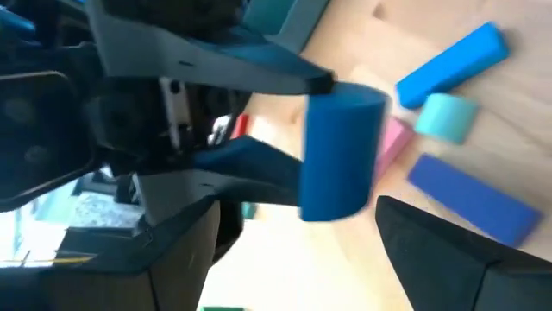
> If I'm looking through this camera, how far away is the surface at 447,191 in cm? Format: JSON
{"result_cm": 18.3}
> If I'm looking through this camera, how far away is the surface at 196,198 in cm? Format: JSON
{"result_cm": 11.7}
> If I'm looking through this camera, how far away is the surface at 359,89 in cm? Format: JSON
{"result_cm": 7.5}
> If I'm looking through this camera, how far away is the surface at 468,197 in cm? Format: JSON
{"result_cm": 17.1}
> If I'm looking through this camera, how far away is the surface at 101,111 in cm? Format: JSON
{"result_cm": 11.2}
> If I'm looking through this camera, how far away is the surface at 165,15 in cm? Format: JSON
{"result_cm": 10.1}
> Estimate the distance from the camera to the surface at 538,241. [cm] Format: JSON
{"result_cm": 14.7}
